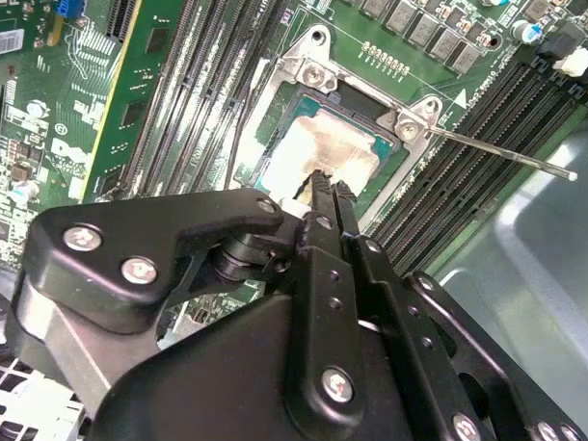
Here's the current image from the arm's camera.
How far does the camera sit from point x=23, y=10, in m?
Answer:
About 0.119m.
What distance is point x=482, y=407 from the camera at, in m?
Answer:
About 0.093m.
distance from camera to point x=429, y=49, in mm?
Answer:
About 149mm.
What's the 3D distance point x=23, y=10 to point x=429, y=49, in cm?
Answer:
About 14.1cm.
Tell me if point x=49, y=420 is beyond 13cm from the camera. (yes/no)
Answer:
Yes.
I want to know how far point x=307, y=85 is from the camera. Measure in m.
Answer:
About 0.154m.
